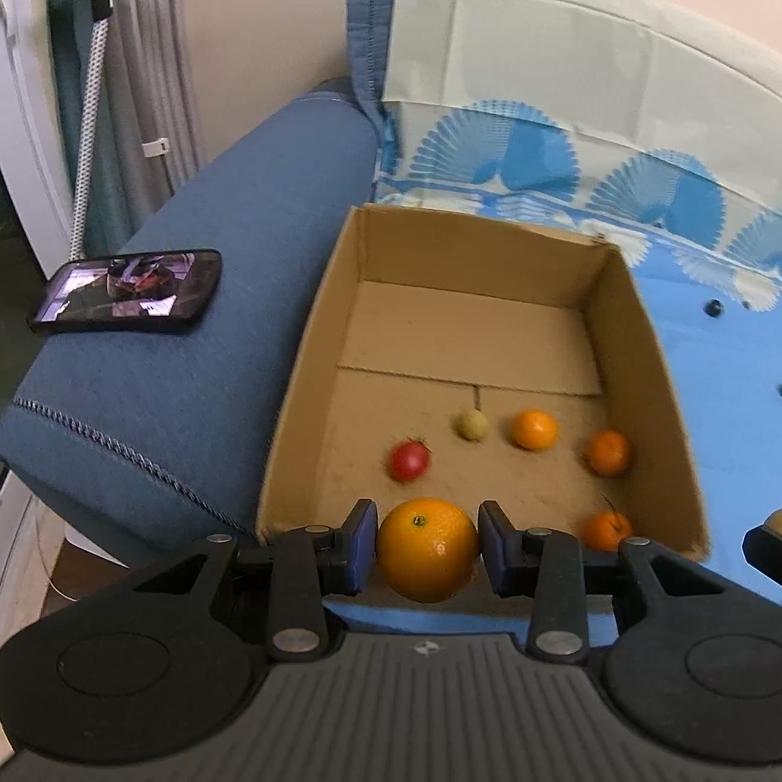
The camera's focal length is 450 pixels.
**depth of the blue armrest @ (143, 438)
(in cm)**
23 cm.

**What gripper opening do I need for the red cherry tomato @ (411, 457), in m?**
0.03 m.

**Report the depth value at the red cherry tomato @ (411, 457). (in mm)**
351 mm.

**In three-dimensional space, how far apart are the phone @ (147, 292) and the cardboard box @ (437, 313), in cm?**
30 cm.

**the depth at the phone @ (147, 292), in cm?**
26 cm.

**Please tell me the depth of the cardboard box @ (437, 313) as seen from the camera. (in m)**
0.48 m.

